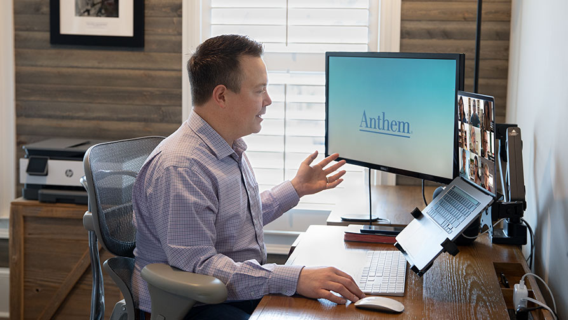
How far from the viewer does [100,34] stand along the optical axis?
123 inches

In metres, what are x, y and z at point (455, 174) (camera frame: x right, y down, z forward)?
(0.51, 0.04, 1.82)

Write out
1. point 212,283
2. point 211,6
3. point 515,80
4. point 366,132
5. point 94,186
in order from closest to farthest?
point 212,283
point 94,186
point 366,132
point 515,80
point 211,6

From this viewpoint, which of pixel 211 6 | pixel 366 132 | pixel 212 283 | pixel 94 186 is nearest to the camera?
pixel 212 283

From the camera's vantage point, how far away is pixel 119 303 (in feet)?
6.19

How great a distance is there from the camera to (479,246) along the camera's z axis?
1888mm

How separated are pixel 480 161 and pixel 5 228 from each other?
2.67 meters

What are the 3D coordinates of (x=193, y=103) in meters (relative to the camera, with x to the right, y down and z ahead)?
(-0.27, -0.17, 1.79)

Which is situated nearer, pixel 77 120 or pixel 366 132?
pixel 366 132

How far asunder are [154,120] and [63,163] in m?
0.52

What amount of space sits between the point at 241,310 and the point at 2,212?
211 cm

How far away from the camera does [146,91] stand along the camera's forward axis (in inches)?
124

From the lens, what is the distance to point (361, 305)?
137cm

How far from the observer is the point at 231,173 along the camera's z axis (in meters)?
1.76

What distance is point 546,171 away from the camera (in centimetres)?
179

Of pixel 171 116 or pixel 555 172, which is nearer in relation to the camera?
pixel 555 172

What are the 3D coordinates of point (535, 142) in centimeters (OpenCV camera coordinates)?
(82, -6, 199)

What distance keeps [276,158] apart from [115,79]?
3.05ft

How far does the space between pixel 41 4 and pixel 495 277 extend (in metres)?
2.63

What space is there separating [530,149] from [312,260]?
35.0 inches

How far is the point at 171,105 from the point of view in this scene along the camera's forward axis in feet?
10.3

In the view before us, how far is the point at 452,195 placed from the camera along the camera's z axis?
1659 millimetres
